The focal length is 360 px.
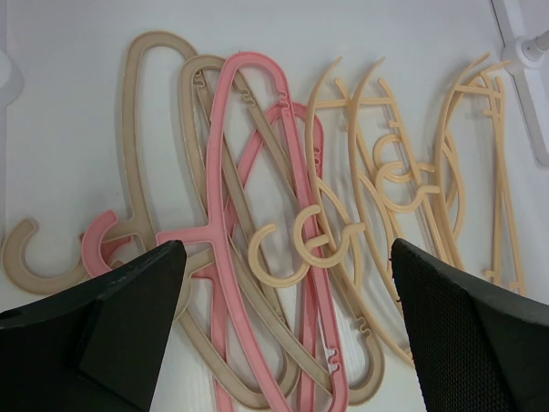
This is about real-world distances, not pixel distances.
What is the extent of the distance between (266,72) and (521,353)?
41.4 centimetres

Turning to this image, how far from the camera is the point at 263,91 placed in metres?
0.427

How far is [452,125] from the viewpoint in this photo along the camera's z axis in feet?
1.631

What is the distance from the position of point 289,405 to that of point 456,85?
474 mm

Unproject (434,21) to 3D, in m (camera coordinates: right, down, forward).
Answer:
(0.246, -0.283, 0.532)

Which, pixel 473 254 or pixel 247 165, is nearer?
pixel 247 165

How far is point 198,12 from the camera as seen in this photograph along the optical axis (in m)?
0.429

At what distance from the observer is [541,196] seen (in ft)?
1.683

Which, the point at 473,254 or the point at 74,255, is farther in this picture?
the point at 473,254

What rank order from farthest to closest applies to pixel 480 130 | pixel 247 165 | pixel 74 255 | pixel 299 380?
pixel 480 130
pixel 247 165
pixel 299 380
pixel 74 255

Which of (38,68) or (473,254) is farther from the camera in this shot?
(473,254)

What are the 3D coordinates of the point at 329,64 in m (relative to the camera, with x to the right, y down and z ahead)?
(0.072, -0.186, 0.463)

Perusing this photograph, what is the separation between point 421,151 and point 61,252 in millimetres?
437

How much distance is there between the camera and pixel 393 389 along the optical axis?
390mm

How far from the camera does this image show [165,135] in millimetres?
386

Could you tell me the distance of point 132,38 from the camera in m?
0.399

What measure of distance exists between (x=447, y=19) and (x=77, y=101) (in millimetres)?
536

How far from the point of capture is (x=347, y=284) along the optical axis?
0.381 metres

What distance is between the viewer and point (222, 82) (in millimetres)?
397

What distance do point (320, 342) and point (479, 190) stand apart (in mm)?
309

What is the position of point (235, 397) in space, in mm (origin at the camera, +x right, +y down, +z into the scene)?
(-37, 183, 340)

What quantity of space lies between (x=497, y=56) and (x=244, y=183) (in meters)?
0.472

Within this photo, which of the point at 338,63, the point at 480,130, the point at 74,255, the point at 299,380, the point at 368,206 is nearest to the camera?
the point at 74,255
